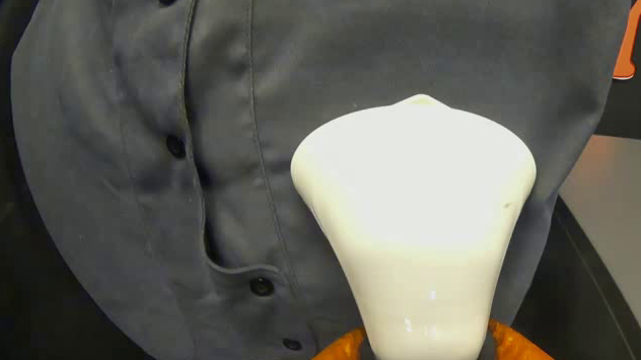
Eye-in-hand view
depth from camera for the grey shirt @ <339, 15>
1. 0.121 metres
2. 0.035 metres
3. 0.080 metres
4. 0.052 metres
1
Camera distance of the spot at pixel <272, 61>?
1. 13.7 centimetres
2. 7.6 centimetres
1
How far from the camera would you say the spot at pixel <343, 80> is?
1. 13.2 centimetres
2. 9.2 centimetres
1
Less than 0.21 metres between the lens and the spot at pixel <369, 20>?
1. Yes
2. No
1
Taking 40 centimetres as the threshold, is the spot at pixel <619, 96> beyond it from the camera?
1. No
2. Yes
2
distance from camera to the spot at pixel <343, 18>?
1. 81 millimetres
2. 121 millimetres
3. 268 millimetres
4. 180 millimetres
2
